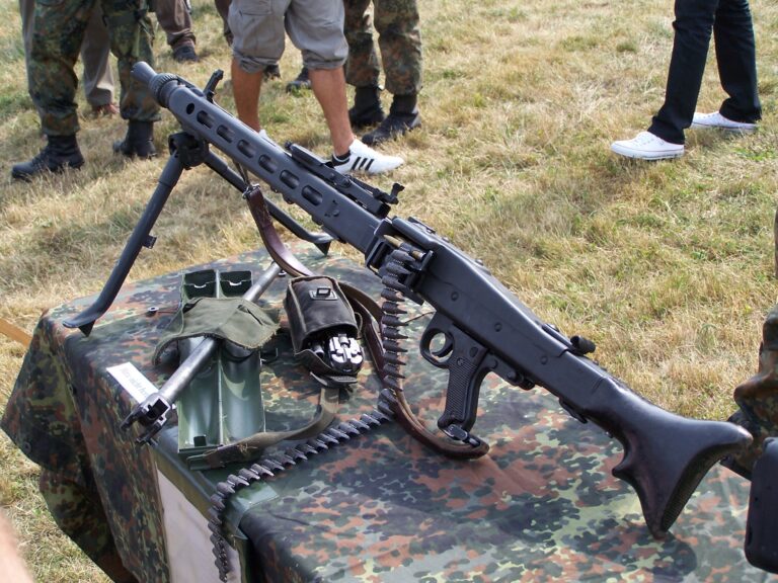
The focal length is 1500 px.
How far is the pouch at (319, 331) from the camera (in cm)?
223.2
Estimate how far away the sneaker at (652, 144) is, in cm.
580.5
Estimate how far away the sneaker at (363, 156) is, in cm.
560.1
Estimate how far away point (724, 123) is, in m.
6.08
